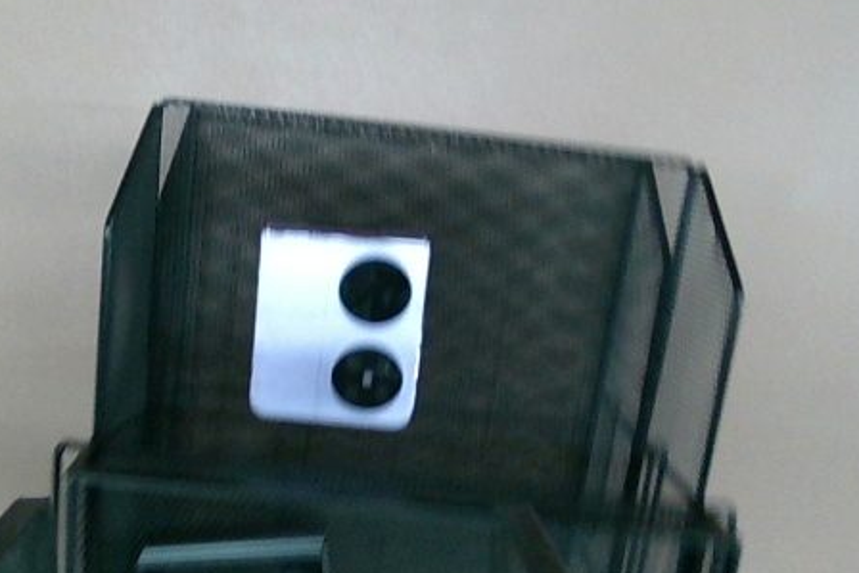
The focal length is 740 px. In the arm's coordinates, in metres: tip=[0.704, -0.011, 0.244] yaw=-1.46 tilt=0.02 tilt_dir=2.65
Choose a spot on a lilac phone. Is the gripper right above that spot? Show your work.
Lilac phone: pixel (342, 330)
Where the gripper would land: (304, 335)
Offset right in the image ~ 0.016 m
Offset up in the image ~ 0.002 m
Image right, in the arm's axes = (cos(yaw), sin(yaw)) = (cos(-1.46), sin(-1.46)) = (0.111, -0.994)
Image up, in the arm's axes = (-sin(yaw), cos(yaw)) = (0.994, 0.111)
Move = offset right * image right + offset up * image up = 0.016 * (0.111, -0.994) + 0.002 * (0.994, 0.111) = (0.004, -0.016) m
Goal = tip + move = (0.704, -0.011) + (0.004, -0.016) = (0.708, -0.027) m
Length of the move = sqrt(0.004**2 + (-0.016)**2) = 0.016 m
Lined up (within 0.02 m)? 0.016 < 0.02, so yes
